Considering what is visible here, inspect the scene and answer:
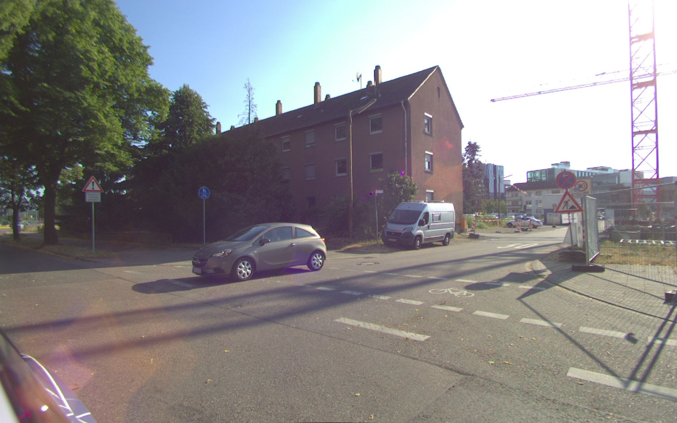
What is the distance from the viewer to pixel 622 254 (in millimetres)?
13081

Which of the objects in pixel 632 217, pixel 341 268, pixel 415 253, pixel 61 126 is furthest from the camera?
pixel 61 126

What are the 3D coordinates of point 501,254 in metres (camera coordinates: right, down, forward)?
(7.02, 1.79, 14.67)

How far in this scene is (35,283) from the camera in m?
8.43

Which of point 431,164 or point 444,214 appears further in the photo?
point 431,164

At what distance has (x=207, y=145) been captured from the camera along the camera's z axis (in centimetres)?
2283

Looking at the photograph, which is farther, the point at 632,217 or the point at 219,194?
the point at 219,194

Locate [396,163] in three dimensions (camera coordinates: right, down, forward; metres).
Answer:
(4.41, -3.23, 24.62)

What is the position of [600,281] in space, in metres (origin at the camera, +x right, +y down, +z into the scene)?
(6.02, 1.55, 7.93)

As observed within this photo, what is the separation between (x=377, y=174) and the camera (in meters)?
25.6

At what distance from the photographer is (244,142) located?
2046 cm

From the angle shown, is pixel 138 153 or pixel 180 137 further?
pixel 180 137

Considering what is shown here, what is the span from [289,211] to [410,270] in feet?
45.7

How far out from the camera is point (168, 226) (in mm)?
21405

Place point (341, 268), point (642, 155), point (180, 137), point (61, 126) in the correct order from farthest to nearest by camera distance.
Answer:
point (642, 155), point (180, 137), point (61, 126), point (341, 268)

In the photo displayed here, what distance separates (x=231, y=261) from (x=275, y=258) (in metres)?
1.28

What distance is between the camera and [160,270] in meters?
10.8

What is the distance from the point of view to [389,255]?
15716mm

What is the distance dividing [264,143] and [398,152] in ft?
30.4

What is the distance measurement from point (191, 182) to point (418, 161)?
15.0 m

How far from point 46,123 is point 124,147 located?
7.40 metres

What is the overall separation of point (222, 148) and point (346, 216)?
9279 millimetres

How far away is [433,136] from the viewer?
2662 cm
